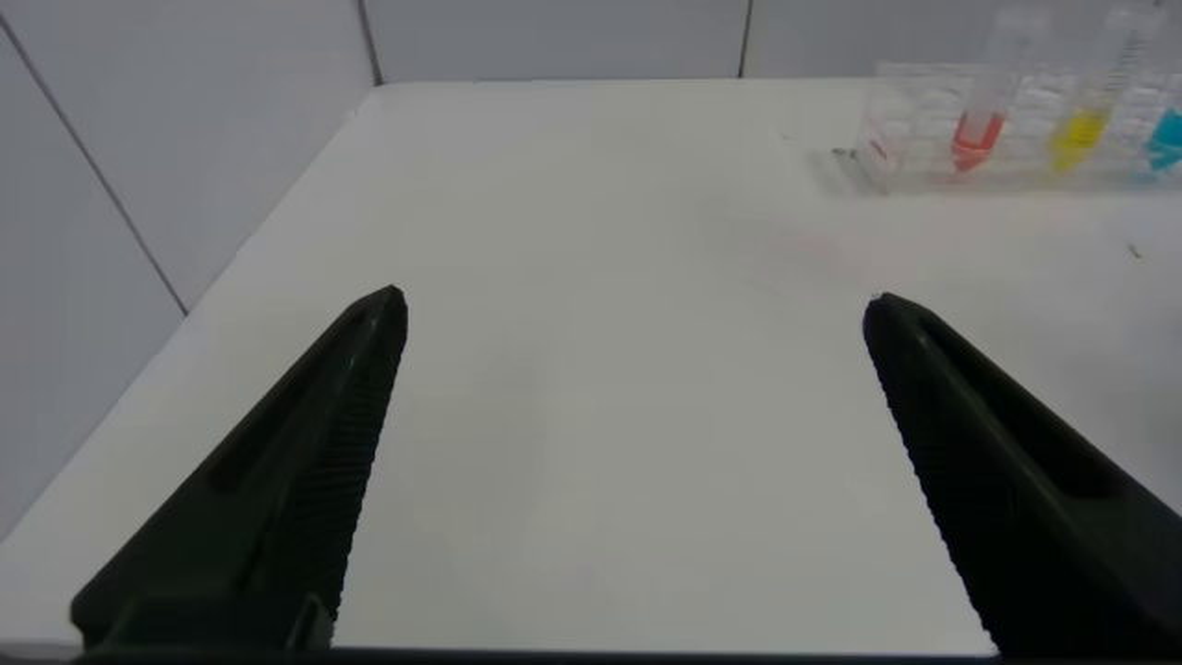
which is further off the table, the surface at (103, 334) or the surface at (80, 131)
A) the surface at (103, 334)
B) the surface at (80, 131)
B) the surface at (80, 131)
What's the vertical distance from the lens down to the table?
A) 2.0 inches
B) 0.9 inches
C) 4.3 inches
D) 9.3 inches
D) 9.3 inches
